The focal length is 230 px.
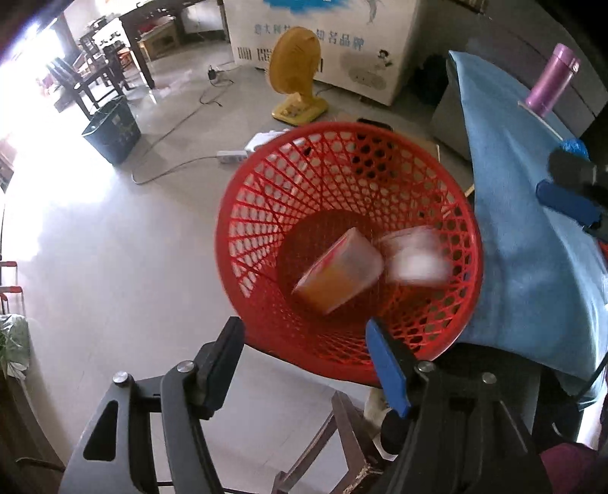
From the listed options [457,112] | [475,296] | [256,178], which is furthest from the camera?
[457,112]

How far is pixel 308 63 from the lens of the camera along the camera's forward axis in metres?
0.723

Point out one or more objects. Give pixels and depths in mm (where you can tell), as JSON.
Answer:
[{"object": "red mesh plastic basket", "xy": [266, 197]}, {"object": "orange cardboard box", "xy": [336, 275], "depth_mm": 208}, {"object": "floor", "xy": [49, 182]}, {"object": "blue-clothed table", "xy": [524, 243]}]

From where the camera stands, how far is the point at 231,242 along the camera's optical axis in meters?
0.183

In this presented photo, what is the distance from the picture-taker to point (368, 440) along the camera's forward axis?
0.292 metres

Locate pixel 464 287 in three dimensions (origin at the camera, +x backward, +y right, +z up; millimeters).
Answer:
(-176, 146, -24)

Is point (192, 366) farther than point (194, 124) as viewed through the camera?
No

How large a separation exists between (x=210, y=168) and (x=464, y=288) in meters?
0.987

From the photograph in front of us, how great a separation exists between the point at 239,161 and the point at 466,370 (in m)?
0.968

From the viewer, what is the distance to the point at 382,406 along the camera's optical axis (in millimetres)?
426

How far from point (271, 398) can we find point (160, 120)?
1538 millimetres

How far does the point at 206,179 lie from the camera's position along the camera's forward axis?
0.866 m

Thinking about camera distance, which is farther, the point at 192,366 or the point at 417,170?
the point at 417,170

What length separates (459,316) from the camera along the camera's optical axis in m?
0.158

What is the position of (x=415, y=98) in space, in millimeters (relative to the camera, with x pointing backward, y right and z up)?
(-1055, 691, 1004)

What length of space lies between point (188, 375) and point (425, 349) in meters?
0.162

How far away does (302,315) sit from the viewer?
0.247m

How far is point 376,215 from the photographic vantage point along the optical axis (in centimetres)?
29.8
